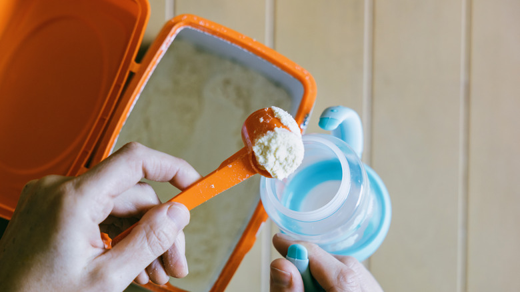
What's the span of the scoop handle located at x=211, y=185 along its longest direction?
about 3.3 inches
How long is the bottle opening located at x=313, y=183 at its longest point?
about 2.2 inches
Give me the width of the scoop handle located at x=211, y=185, please.
about 0.4 inches
Distance between the scoop handle located at x=211, y=185 and the bottle opening located at x=313, y=183 please
about 3.8 inches
Which one is less deep in the scene, the bottle opening located at x=313, y=183 or the scoop handle located at x=211, y=185?
the scoop handle
